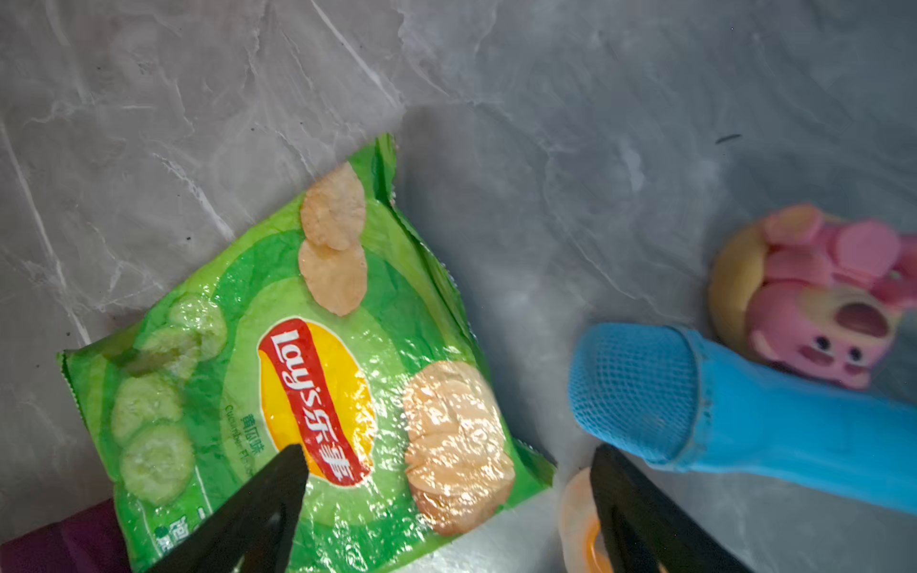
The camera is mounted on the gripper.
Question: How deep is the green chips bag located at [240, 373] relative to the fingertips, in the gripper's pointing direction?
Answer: 0.076 meters.

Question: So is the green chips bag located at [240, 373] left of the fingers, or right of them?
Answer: Left.

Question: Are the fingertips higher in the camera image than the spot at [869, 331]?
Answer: No.

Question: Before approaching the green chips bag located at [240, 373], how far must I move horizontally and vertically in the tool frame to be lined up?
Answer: Left: 0.112 meters, down: 0.036 meters.

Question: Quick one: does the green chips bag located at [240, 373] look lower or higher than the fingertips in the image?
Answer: Higher.

